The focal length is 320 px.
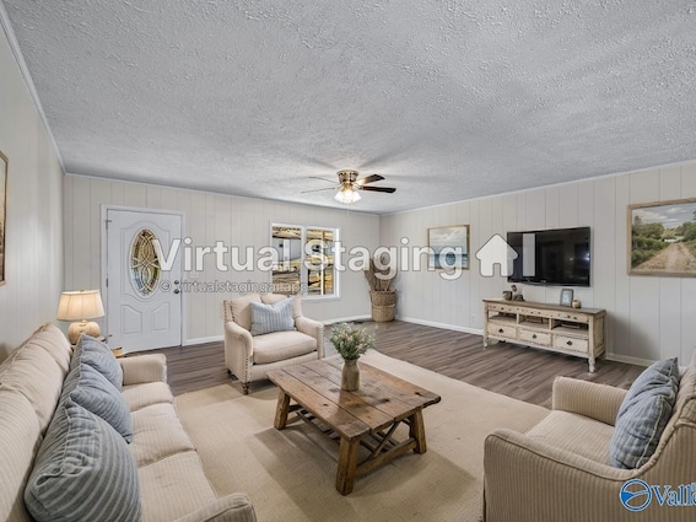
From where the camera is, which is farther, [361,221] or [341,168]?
[361,221]

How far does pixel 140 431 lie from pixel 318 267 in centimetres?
484

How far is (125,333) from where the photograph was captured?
14.2 ft

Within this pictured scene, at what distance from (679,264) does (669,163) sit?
3.70 feet

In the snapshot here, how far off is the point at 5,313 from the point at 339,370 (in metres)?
2.06

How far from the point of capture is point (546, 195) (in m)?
4.66

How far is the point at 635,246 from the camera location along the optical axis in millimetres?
3934

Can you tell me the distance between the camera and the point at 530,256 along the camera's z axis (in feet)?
15.7

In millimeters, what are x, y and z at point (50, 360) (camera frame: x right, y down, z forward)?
(-1400, 467, 1522)

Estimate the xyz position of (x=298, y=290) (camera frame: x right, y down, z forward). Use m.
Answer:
(-0.93, 0.55, 6.12)

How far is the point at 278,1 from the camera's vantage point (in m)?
1.36

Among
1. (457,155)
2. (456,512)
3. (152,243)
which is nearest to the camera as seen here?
(456,512)

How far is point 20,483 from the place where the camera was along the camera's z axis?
2.73 ft

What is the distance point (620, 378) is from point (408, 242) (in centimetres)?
392

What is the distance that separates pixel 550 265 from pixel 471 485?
3.60 metres

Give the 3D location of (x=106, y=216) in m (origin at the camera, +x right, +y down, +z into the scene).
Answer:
(-3.14, -0.58, 4.20)

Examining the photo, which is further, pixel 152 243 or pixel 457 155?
pixel 152 243

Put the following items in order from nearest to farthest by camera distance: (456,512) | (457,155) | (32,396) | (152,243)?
(32,396)
(456,512)
(457,155)
(152,243)

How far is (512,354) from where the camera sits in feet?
14.6

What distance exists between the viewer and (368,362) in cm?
407

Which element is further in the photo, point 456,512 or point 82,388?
point 456,512

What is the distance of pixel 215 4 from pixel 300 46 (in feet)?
1.36

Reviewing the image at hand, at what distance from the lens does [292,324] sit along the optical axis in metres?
3.89
